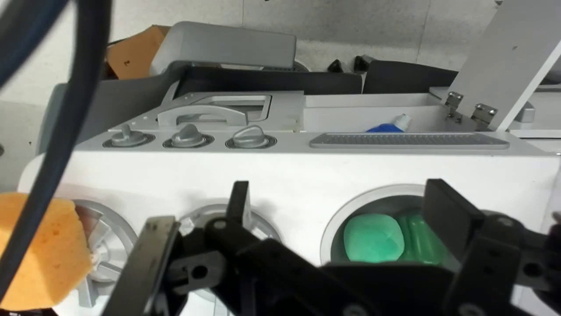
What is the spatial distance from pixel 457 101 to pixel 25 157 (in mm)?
1769

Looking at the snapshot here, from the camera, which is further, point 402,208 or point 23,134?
point 23,134

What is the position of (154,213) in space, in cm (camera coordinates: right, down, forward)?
(-13.9, 6.0, 35.5)

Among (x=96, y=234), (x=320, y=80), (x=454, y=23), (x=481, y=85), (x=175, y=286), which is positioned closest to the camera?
(x=175, y=286)

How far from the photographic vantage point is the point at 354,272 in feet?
0.30

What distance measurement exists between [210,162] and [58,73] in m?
1.34

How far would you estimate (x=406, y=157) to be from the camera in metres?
0.30

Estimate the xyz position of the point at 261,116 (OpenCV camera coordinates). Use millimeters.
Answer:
(-27, -59, 452)

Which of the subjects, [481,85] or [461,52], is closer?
[481,85]

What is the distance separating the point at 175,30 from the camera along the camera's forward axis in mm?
544

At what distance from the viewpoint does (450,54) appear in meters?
1.09

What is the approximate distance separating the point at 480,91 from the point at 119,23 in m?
1.22

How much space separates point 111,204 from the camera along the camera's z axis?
358 mm

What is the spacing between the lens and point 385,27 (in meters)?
1.08

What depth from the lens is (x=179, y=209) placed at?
35.0 centimetres

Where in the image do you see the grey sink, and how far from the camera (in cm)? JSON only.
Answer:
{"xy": [325, 245], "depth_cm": 33.8}

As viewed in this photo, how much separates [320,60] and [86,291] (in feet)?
3.27

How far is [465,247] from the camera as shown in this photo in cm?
12.8
